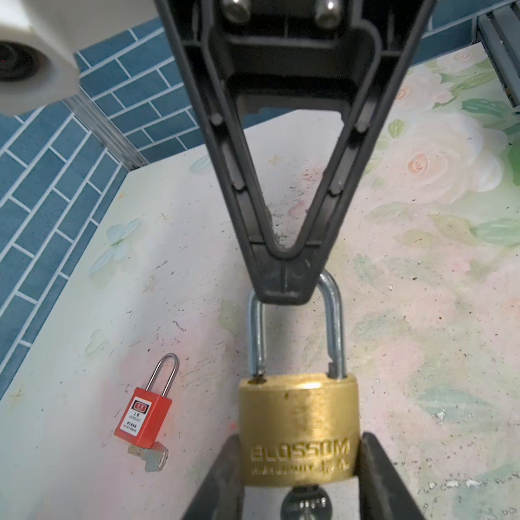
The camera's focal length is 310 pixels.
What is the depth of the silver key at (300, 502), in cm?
8.9
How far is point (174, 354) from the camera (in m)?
0.37
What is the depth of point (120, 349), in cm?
41.0
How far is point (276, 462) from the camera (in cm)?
8.7
